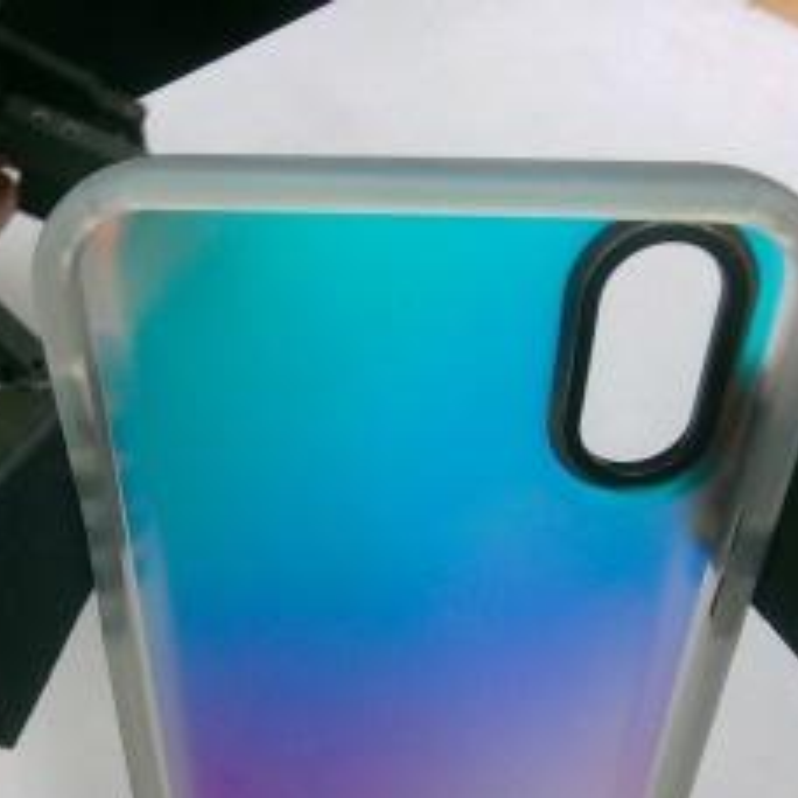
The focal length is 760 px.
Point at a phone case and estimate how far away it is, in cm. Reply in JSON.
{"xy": [432, 509], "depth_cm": 8.3}
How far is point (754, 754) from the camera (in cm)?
21.9
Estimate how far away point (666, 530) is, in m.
0.081
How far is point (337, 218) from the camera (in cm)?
7.0
